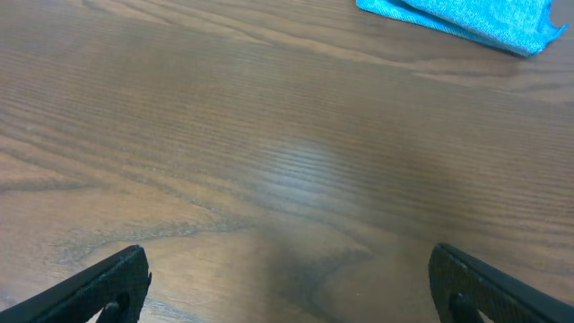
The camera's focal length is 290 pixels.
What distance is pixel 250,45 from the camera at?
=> 28.5 centimeters
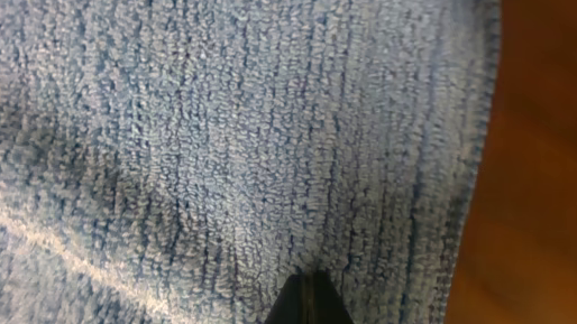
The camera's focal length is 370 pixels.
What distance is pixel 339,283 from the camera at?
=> 9.6 centimeters
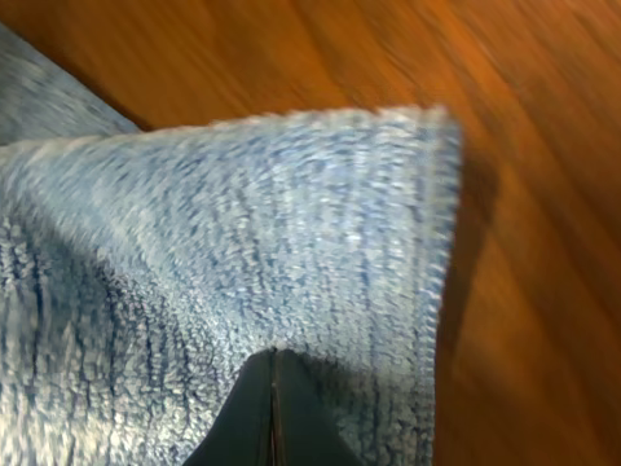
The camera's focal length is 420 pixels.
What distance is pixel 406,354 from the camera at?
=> 9.7 centimeters
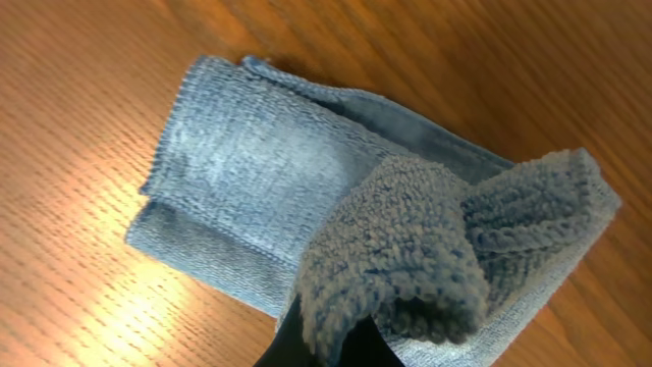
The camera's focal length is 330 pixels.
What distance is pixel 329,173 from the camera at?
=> 14.5 centimeters
